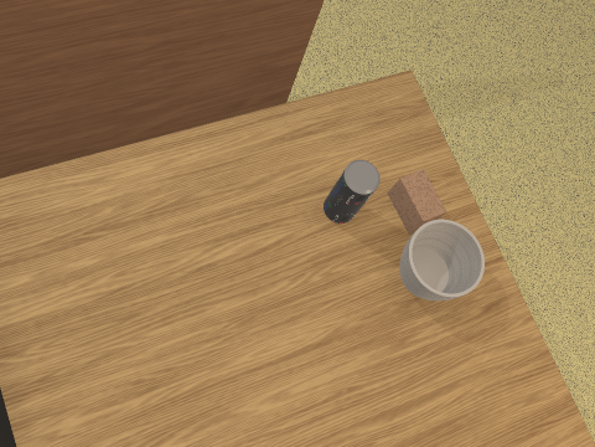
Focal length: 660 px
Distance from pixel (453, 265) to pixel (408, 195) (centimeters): 13.6
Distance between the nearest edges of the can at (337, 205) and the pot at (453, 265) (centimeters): 8.5
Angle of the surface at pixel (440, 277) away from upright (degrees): 89
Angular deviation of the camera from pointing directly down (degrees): 23
